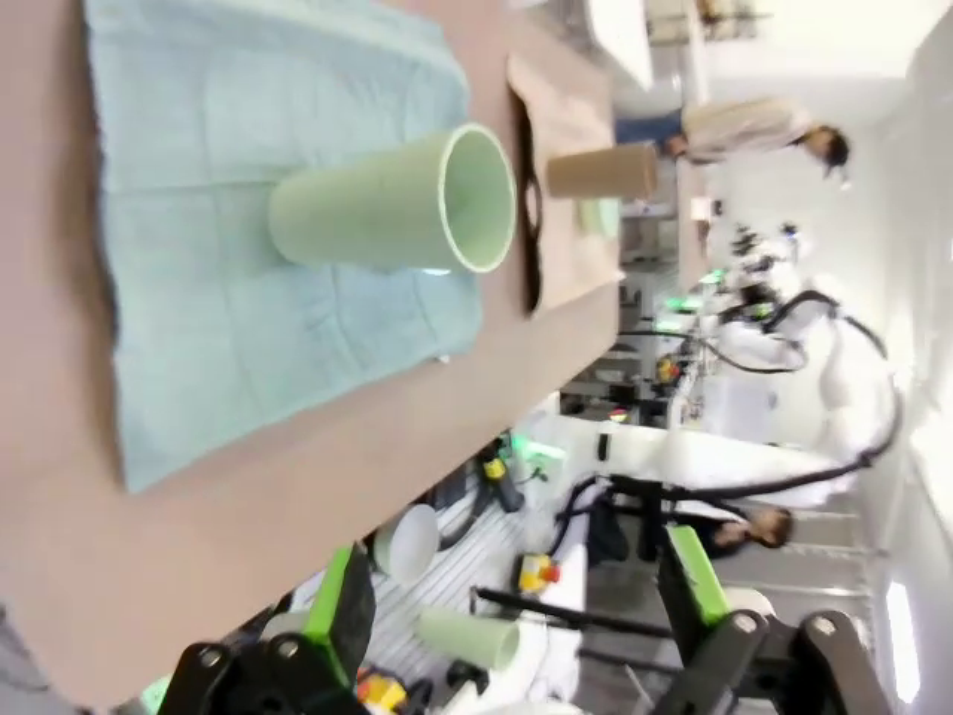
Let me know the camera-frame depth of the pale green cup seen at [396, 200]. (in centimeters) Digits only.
28.7
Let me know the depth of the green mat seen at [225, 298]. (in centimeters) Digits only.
33.5
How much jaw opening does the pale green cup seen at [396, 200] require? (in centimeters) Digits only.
7.1
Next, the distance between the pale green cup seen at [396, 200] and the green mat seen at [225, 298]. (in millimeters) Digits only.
141
